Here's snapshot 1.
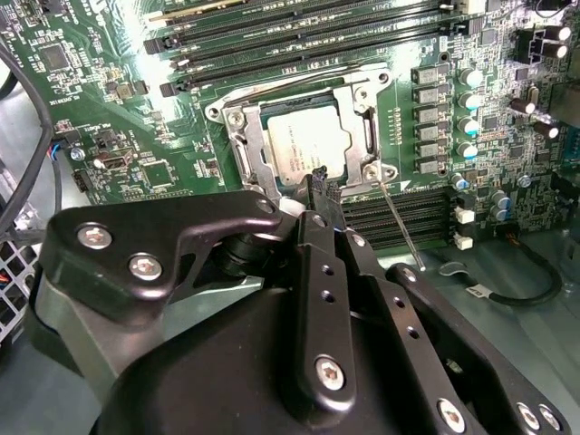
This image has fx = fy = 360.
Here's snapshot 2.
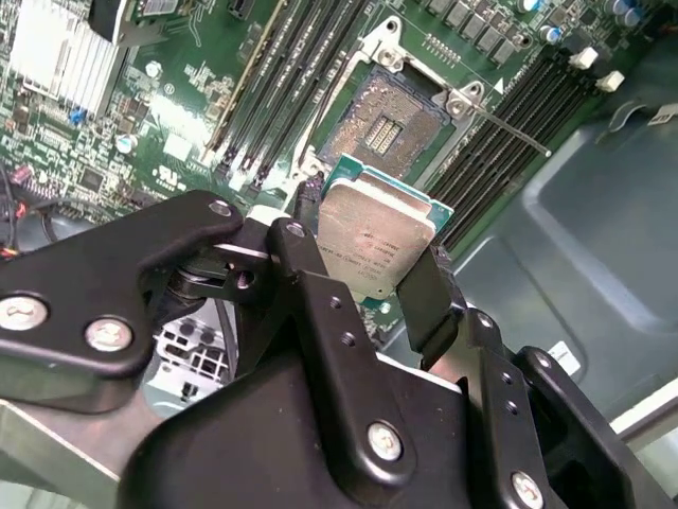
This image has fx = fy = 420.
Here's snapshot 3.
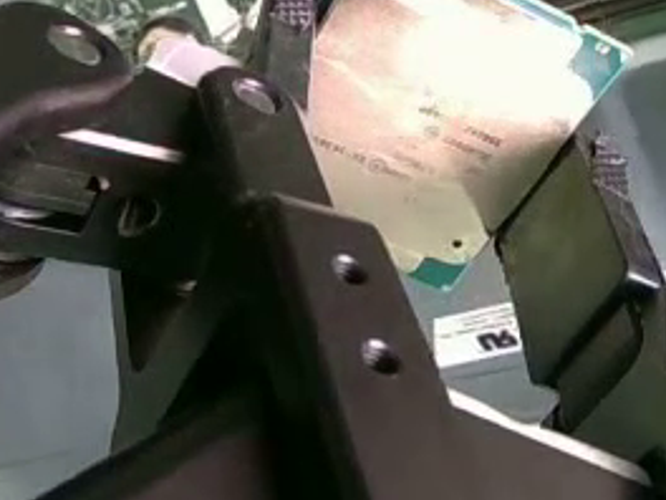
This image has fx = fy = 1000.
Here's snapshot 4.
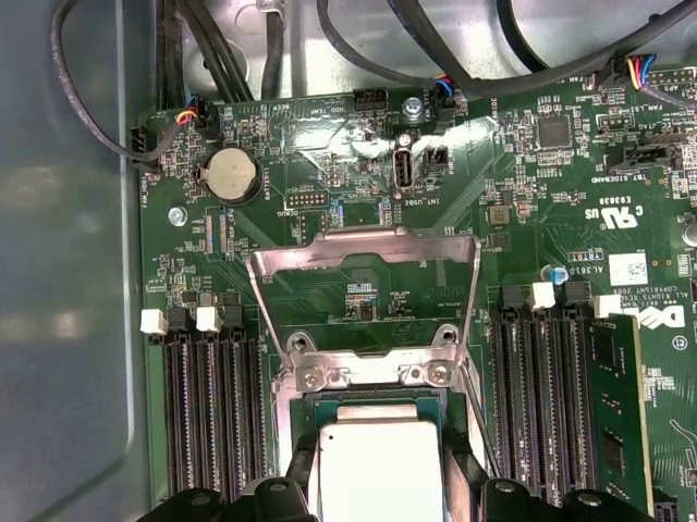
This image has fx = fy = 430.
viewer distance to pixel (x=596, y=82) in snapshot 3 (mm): 148
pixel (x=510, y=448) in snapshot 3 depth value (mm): 91
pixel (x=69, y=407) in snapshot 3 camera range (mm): 273
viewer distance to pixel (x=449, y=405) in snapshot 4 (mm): 158
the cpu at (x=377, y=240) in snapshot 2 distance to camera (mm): 150
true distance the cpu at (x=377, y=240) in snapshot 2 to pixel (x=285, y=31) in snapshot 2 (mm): 126
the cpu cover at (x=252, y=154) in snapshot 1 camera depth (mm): 205
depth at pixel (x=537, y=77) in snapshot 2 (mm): 220
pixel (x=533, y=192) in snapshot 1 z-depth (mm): 224
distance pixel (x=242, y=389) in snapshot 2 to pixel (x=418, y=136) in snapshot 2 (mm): 198
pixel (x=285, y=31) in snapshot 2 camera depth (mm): 206
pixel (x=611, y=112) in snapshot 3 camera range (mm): 295
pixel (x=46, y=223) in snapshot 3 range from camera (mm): 106
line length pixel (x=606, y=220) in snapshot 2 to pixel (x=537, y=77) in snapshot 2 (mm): 83
